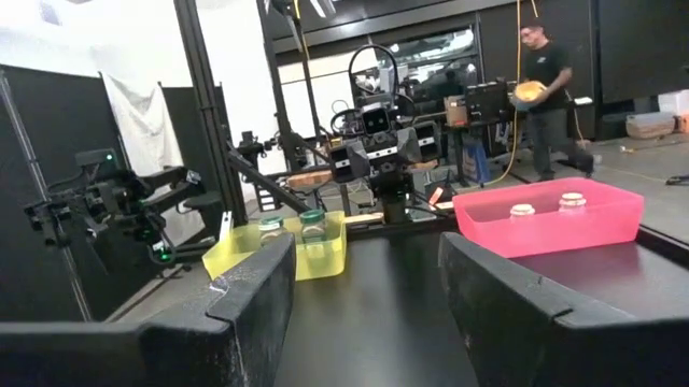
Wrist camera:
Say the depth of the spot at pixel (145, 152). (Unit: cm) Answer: 323.3 centimeters
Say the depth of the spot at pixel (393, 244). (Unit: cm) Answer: 70.9 centimeters
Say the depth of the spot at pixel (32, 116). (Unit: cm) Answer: 225.4 centimeters
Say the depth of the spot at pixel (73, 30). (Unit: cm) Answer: 281.6 centimeters
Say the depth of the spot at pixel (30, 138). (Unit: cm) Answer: 221.3 centimeters
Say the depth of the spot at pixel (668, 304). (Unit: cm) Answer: 38.0 centimeters
